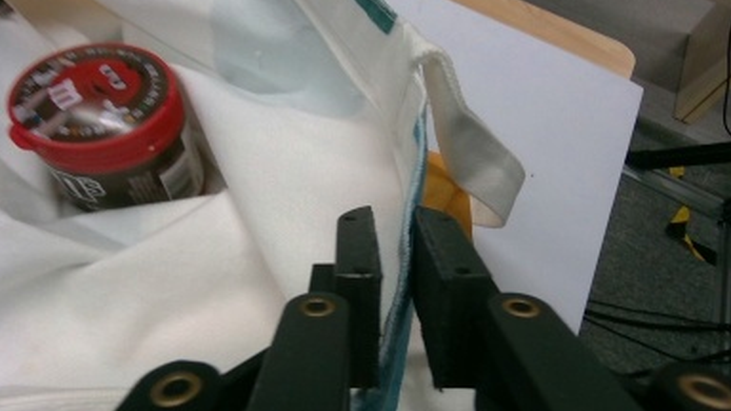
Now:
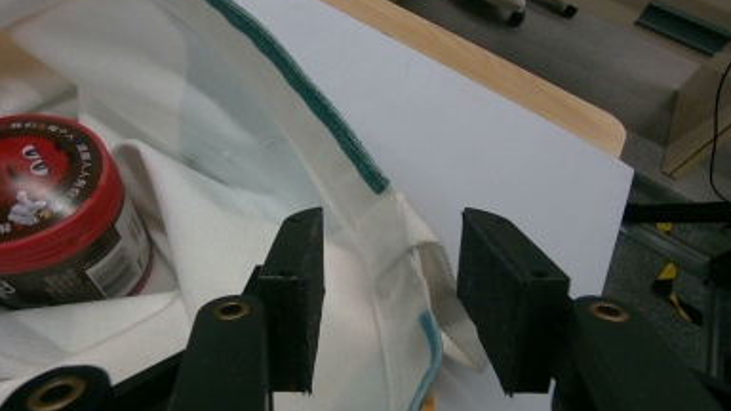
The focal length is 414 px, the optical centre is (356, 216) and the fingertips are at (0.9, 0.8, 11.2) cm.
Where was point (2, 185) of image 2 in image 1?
[91, 97]
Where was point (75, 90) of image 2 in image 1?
[117, 19]
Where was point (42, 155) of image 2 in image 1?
[118, 73]
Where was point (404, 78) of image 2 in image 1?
[418, 16]
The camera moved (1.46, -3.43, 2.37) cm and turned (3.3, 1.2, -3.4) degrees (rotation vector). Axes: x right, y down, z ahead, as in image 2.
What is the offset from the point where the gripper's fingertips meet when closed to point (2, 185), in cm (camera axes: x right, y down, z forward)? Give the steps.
Same point in image 1: (91, 97)
Lens distortion: small
Without the rotation = (91, 97) rotated by (-3.3, -1.2, 3.4) degrees = (90, 105)
Shift in x = 90 - 2 = 88 px
Pixels from centre = 90 - 356 = -266 px
Depth = (focal length × move right - pixels from centre × move ahead) / shift = (414 × 1.46 - (-266) × 2.37) / 88 = (604.44 - (-630.42)) / 88 = 1234.86 / 88 = 14.0 cm
Right of the camera = (x - centre x) × depth / focal length = (2 - 356) × 14.0 / 414 = -12.0 cm
Down from the camera = (y - centre y) × depth / focal length = (185 - 216) × 14.0 / 414 = -1.0 cm
Offset = (right, down, depth) - fingertips = (-12.0, -1.0, 14.0) - (0.9, 0.8, 11.2) = (-12.9, -1.8, 2.8) cm
If I closed now, would that point be between the fingertips? no
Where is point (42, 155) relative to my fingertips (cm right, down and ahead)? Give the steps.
Same point in image 1: (118, 73)
Lens distortion: small
Without the rotation = (118, 73) rotated by (-3.3, -1.2, 3.4) degrees = (119, 84)
Shift in x = 119 - 42 = 77 px
Pixels from centre = 119 - 356 = -237 px
Depth = (focal length × move right - pixels from centre × move ahead) / shift = (414 × 1.46 - (-237) × 2.37) / 77 = (604.44 - (-561.69)) / 77 = 1166.13 / 77 = 15.1 cm
Right of the camera = (x - centre x) × depth / focal length = (42 - 356) × 15.1 / 414 = -11.5 cm
Down from the camera = (y - centre y) × depth / focal length = (155 - 216) × 15.1 / 414 = -2.2 cm
Offset = (right, down, depth) - fingertips = (-11.5, -2.2, 15.1) - (0.9, 0.8, 11.2) = (-12.4, -3.0, 3.9) cm
If I closed now, would that point be between the fingertips? no
